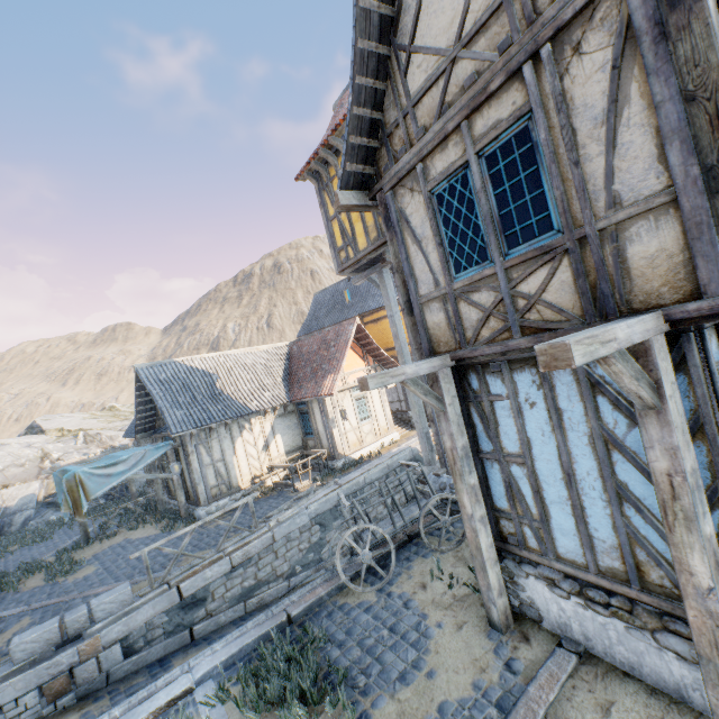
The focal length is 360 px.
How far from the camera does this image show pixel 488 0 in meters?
3.91

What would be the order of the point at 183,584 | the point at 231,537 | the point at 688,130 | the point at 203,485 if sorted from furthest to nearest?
the point at 203,485 > the point at 231,537 > the point at 183,584 > the point at 688,130

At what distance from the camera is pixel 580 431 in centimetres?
419

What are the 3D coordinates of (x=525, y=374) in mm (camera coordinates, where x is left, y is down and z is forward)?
(-2141, 196, 4645)

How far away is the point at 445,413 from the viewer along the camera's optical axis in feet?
17.3

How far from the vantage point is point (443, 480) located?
30.1 feet

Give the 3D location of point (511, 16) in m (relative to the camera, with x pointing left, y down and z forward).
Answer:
(-1.57, -3.54, 3.71)

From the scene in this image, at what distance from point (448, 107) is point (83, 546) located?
1815 centimetres

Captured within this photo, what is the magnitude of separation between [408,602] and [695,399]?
5.45m

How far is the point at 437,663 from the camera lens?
197 inches

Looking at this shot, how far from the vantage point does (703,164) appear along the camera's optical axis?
2771 millimetres

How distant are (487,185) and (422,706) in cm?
643

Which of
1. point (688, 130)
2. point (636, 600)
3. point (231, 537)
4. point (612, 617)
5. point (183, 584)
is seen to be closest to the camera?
point (688, 130)

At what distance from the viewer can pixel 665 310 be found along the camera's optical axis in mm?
3105

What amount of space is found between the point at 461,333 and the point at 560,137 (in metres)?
2.45

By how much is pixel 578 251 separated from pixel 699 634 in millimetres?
3594

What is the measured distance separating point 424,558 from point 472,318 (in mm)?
5418

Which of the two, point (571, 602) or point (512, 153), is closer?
point (512, 153)

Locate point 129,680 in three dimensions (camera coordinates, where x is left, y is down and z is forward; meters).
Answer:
(4.99, 6.96, 7.80)

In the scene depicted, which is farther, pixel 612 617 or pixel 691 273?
pixel 612 617

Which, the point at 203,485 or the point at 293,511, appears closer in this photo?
the point at 293,511

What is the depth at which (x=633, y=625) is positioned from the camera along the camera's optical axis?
4082 mm

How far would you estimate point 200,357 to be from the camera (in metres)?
16.7
